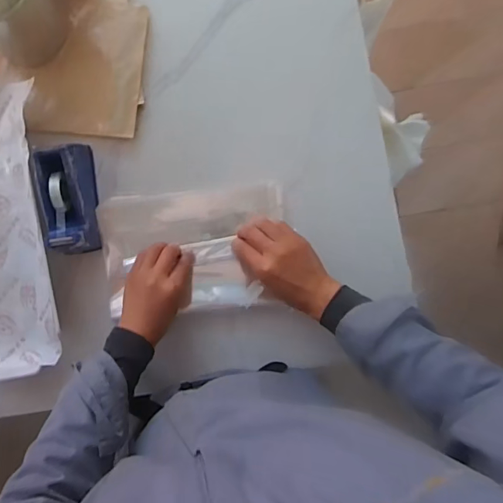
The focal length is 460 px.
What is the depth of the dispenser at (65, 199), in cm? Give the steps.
Opposite edges: (60, 146), (72, 254)
Actual size ≈ 13.8 cm
Apparent size = √((72 - 60)² + (254 - 146)²) = 109 px
Distance from the camera = focal length × actual size / apparent size = 460 × 13.8 / 109 = 58.2 cm
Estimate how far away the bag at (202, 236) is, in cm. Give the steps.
Opposite edges: (99, 230), (283, 213)
Actual size ≈ 24.5 cm
Apparent size = √((283 - 99)² + (230 - 213)²) = 185 px
Distance from the camera = focal length × actual size / apparent size = 460 × 24.5 / 185 = 60.9 cm
